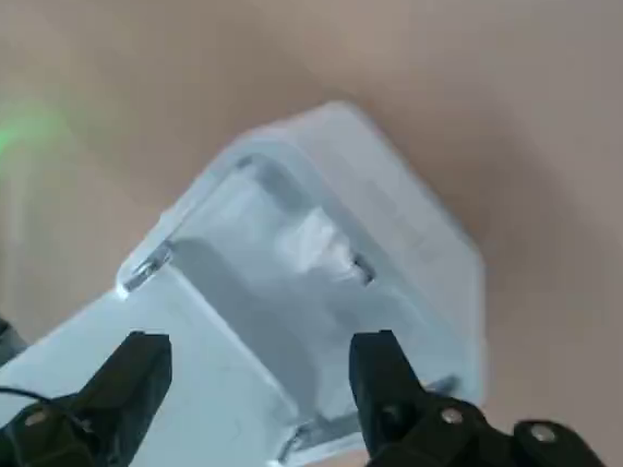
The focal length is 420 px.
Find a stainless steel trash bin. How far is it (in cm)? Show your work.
Pixel: (407, 227)
Endpoints: (153, 227), (361, 442)
Size in the image = √((361 − 153)² + (442 − 227)²) = 299 px
True size ≈ 15.5 cm
Distance = focal length × true size / size in the image = 420 × 15.5 / 299 = 21.8 cm
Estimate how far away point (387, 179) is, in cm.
22.2
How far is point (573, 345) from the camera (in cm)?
26.5
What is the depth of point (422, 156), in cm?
26.2
